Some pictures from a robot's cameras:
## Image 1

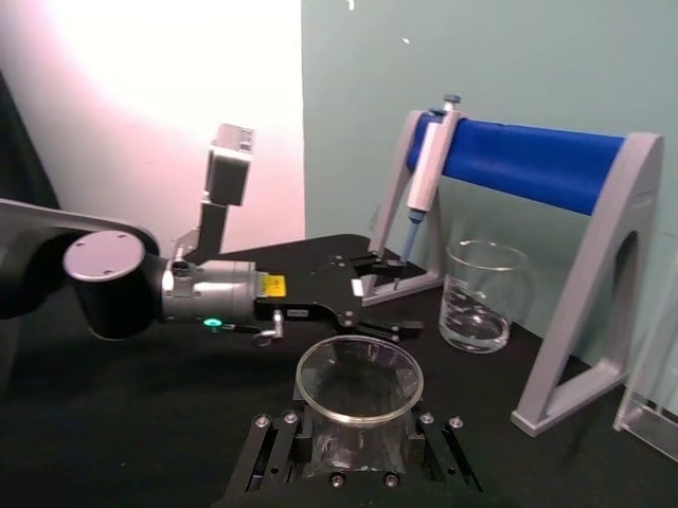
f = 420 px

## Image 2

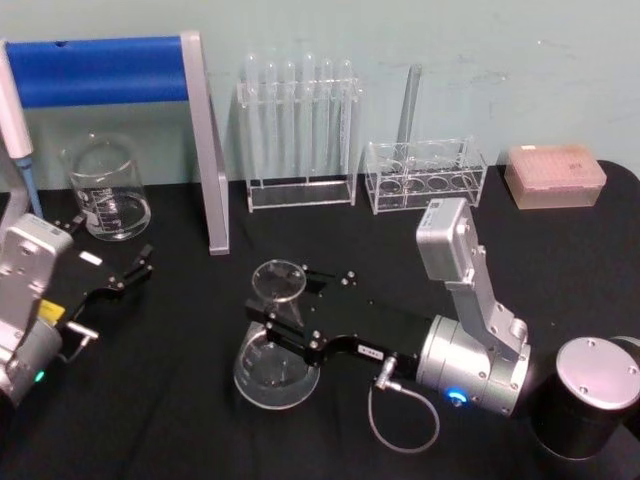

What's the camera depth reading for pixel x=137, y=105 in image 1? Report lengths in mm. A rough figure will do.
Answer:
872 millimeters
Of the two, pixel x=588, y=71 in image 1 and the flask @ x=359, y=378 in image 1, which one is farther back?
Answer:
Pixel x=588, y=71 in image 1
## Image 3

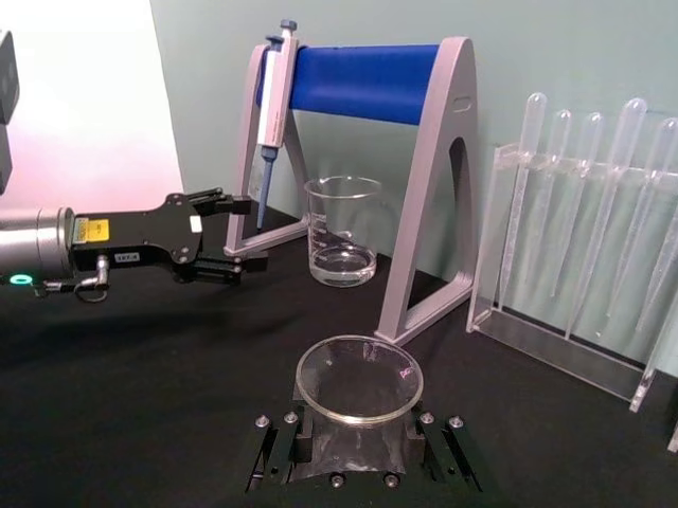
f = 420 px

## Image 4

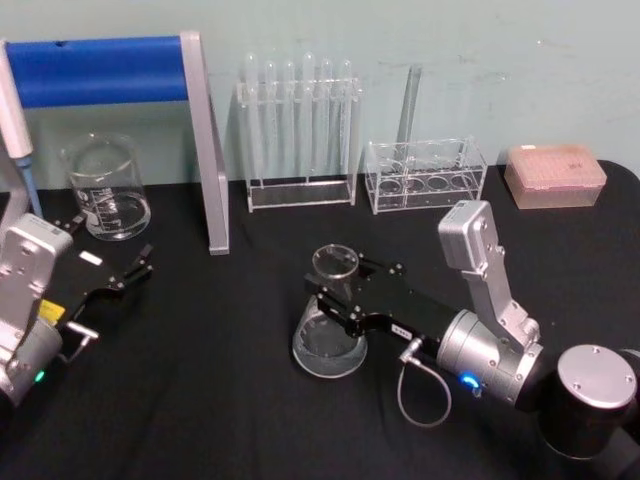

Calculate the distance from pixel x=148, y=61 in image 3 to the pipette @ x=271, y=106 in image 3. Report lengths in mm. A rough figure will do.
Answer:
642 millimeters
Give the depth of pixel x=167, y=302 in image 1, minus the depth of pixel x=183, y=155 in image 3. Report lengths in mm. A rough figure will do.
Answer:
-685 millimeters
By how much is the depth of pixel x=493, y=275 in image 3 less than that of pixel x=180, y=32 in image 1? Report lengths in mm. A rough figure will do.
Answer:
440 millimeters
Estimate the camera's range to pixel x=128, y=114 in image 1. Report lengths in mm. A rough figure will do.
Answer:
872 millimeters
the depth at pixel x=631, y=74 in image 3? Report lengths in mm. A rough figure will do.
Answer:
327 millimeters
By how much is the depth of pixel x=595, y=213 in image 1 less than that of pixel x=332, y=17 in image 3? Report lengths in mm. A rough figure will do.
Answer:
193 millimeters
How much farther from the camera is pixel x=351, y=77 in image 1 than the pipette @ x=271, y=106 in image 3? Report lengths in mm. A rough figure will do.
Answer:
365 millimeters
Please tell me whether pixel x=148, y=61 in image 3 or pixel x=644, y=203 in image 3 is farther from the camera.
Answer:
Pixel x=148, y=61 in image 3
